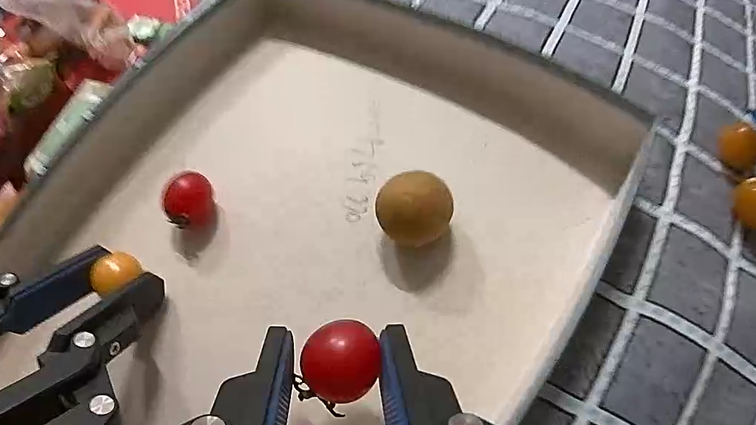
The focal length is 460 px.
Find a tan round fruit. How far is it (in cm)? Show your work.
Position in the image: (416, 204)
Opposite edges: (376, 209), (452, 209)
Size in pixels = 452 - 376 = 76 px
Real size ≈ 2.6 cm
Depth = focal length × real size / size in pixels = 460 × 2.6 / 76 = 15.7 cm
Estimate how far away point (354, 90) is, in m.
0.20
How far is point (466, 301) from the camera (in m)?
0.15
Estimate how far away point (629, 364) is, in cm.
12.8
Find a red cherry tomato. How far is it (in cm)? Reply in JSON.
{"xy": [342, 354], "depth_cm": 10.9}
